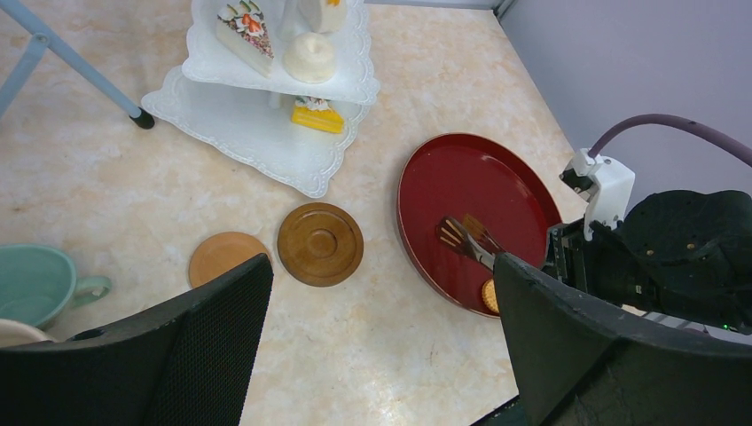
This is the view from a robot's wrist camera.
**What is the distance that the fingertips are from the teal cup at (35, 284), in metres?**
0.379 m

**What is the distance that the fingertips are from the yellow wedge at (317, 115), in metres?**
0.426 m

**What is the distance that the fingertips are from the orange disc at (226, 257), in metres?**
0.340 m

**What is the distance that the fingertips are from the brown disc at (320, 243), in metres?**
0.347 m

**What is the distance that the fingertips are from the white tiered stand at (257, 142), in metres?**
0.414 m

